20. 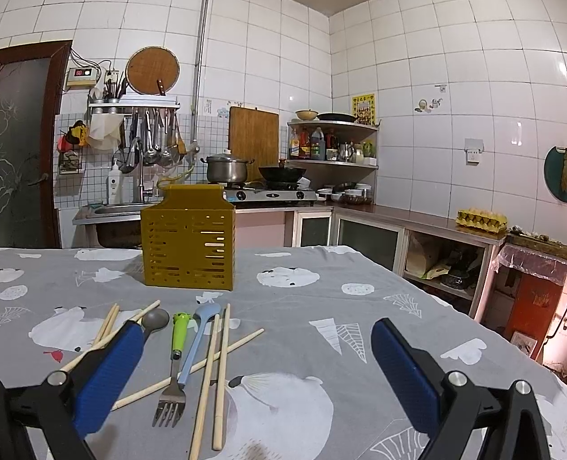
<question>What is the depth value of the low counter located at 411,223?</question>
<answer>136.7 cm</answer>
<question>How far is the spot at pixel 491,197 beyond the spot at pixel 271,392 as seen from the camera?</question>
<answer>120.5 cm</answer>
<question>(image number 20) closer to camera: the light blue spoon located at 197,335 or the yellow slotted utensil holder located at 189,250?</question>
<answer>the light blue spoon</answer>
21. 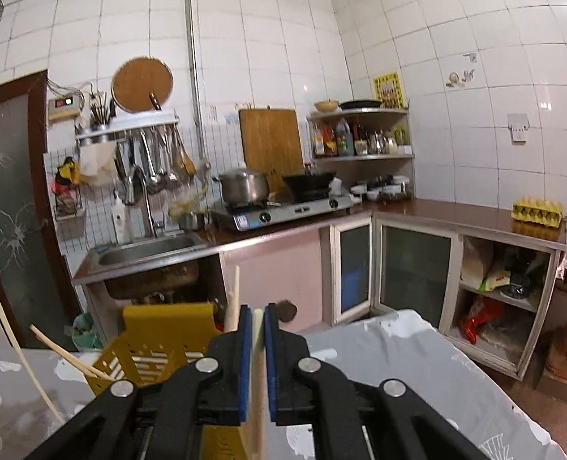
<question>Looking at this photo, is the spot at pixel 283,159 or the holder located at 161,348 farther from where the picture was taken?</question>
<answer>the spot at pixel 283,159</answer>
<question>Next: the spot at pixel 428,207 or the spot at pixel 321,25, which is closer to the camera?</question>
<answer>the spot at pixel 428,207</answer>
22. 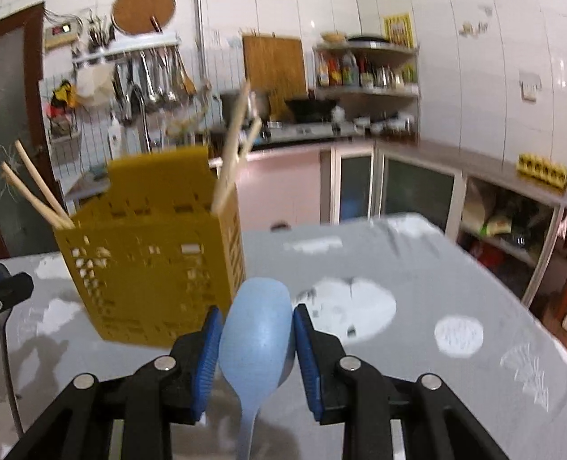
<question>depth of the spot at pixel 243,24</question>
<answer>135.9 cm</answer>
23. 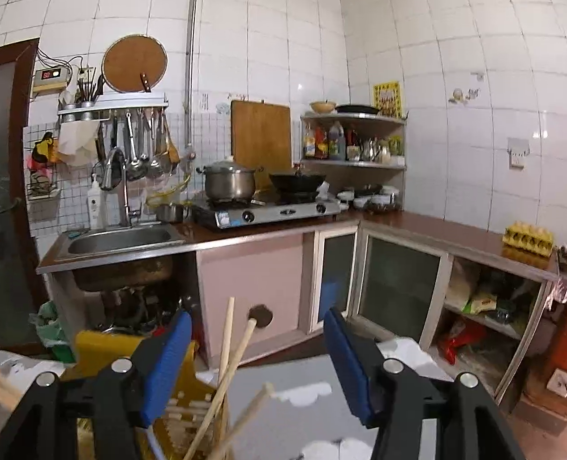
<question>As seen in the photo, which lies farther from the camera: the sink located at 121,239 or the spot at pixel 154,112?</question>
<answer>the spot at pixel 154,112</answer>
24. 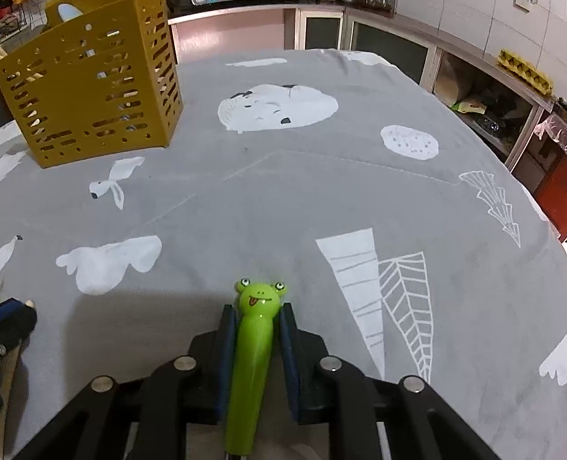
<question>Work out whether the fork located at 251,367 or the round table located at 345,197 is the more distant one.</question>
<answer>the round table</answer>
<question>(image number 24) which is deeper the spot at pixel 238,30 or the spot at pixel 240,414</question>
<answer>the spot at pixel 238,30</answer>
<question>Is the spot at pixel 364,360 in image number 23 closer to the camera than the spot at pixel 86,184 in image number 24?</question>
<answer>yes</answer>
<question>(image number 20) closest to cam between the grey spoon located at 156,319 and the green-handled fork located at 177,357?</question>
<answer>the green-handled fork</answer>
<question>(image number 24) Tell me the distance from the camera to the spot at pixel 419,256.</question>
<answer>14.8 cm</answer>
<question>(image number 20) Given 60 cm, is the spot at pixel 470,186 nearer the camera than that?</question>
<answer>no</answer>
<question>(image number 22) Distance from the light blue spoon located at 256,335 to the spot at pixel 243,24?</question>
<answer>184.4 cm</answer>
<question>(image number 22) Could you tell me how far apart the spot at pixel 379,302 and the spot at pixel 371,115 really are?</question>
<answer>206.5 cm</answer>
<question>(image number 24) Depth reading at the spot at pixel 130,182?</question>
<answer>17.6 cm</answer>
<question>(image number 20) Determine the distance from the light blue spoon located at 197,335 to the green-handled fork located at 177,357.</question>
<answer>4.6 cm</answer>
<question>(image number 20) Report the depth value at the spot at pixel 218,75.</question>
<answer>175.4 cm</answer>
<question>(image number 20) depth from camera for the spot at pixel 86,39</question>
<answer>111.9 cm</answer>
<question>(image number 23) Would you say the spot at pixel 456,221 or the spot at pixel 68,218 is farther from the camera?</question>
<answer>the spot at pixel 456,221</answer>
